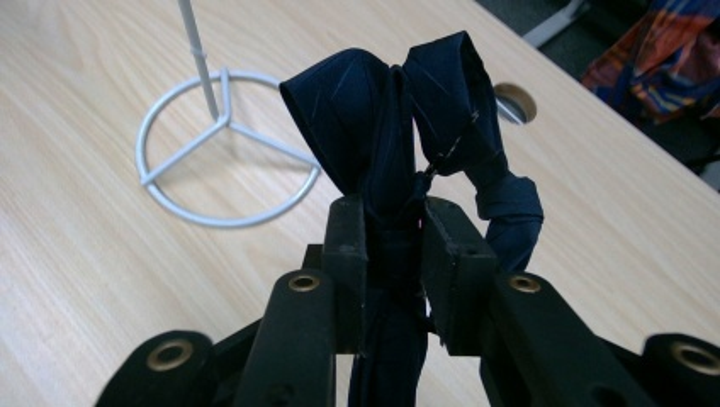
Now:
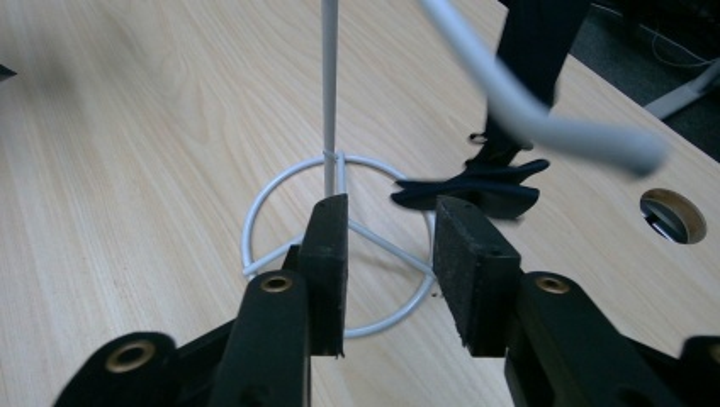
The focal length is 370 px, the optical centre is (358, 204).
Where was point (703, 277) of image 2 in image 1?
[532, 147]
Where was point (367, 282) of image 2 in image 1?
[261, 179]
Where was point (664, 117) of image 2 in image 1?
[541, 45]
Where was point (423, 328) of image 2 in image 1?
[313, 210]
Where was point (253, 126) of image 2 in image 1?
[131, 50]
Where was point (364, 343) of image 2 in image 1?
[261, 229]
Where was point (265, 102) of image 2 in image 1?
[141, 26]
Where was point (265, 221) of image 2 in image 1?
[157, 138]
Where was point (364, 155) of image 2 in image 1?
[248, 70]
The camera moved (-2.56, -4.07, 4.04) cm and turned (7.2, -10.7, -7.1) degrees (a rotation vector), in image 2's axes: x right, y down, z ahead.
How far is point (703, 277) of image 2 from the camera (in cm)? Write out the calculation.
Match in image 1: (532, 147)
Lens distortion: small
Without the rotation = (532, 147) rotated by (-7.2, 10.7, 7.1) degrees = (627, 219)
Shift in x = 627 − 703 = -76 px
Pixels from centre = 627 − 358 = 269 px
Depth = (focal length × move right − pixels from centre × move ahead) / shift = (370 × (-2.56) − 269 × 4.04) / (-76) = (-947.2 − 1086.76) / (-76) = -2033.96 / (-76) = 26.8 cm
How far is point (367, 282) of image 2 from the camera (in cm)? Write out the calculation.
Match in image 1: (261, 179)
Lens distortion: small
Without the rotation = (261, 179) rotated by (-7.2, 10.7, 7.1) degrees = (333, 218)
Shift in y = 218 − 282 = -64 px
Pixels from centre = 218 − 204 = 14 px
Depth = (focal length × move down − pixels from centre × move ahead) / shift = (370 × (-4.07) − 14 × 4.04) / (-64) = (-1505.9 − 56.56) / (-64) = -1562.46 / (-64) = 24.4 cm
